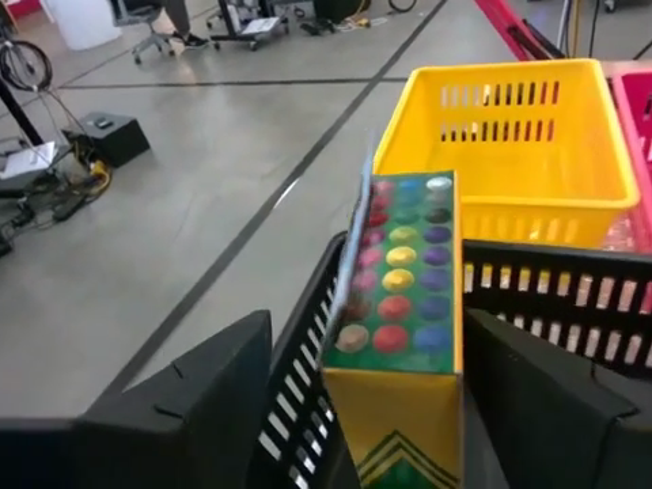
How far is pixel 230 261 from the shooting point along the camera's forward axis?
1909 mm

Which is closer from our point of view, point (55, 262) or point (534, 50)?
point (534, 50)

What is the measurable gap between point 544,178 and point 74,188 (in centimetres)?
294.3

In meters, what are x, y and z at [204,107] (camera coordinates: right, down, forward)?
(-0.921, -1.033, 3.342)

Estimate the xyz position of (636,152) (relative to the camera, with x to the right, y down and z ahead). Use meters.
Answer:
(0.136, -0.040, 0.190)

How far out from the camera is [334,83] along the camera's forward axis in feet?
10.384

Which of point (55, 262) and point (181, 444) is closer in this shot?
point (181, 444)

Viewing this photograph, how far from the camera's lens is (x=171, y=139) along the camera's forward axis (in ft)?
9.933

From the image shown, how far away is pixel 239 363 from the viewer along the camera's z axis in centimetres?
7.8

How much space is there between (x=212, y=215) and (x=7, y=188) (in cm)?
143.2

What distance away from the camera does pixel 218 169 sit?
8.402 feet

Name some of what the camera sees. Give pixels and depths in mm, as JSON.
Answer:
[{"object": "yellow-and-green crayon box", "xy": [401, 272], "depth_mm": 112}]

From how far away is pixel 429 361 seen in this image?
92 mm

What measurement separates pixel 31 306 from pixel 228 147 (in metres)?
1.382

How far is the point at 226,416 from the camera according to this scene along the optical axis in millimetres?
72

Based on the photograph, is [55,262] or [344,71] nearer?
[55,262]

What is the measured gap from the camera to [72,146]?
116.62 inches

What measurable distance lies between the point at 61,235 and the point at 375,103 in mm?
1972
